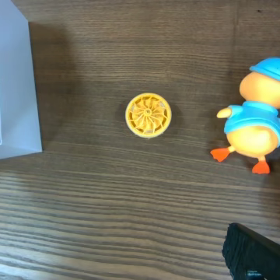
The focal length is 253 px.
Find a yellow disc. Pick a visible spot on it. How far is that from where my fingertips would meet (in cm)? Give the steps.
Where the fingertips would meet: at (105, 231), depth ≈ 9.5 cm
Yellow disc: at (149, 115), depth ≈ 28.5 cm
Forward = object depth − fingertip depth = 28.5 − 9.5 = 19.0 cm
Right of the fingertips ≈ 4.9 cm
Down from the fingertips ≈ -6.1 cm
Straight-line distance = √(forward² + right² + down²) = √(19.0² + 4.9² + (-6.1)²) = 20.5 cm
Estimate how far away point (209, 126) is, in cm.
29.5
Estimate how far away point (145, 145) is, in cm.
30.6
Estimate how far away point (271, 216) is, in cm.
27.1
